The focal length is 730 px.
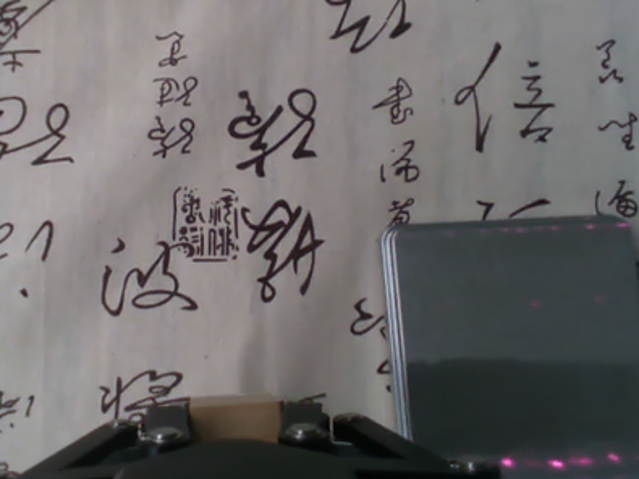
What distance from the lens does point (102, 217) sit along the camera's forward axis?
0.30 meters

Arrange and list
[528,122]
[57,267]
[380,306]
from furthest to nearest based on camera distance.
1. [528,122]
2. [380,306]
3. [57,267]

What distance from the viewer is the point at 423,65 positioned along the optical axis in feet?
1.08

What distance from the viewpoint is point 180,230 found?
30.1 cm

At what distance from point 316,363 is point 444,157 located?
4.12 inches

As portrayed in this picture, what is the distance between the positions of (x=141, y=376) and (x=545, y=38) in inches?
9.10

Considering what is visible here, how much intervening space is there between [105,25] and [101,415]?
0.16 m

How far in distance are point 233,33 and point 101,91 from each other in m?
0.06

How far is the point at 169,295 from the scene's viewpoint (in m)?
0.30

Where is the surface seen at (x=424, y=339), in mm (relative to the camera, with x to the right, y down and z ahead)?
(42, 40, 301)

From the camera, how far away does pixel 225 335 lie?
29.9 centimetres

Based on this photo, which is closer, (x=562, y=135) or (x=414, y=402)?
(x=414, y=402)

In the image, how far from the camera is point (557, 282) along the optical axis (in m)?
0.31

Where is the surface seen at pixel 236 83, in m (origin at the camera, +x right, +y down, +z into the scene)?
(-0.036, -0.068, 0.313)

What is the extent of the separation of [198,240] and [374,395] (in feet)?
0.32

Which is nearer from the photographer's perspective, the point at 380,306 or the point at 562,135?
the point at 380,306

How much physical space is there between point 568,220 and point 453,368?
8.0cm

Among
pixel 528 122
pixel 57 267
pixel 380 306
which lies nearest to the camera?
pixel 57 267

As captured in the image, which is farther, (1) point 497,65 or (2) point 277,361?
(1) point 497,65

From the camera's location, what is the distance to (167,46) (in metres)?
0.31

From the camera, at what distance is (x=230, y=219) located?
12.03 inches

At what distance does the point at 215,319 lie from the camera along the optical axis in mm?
299

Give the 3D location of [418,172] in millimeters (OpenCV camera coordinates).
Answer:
(42, -29, 321)
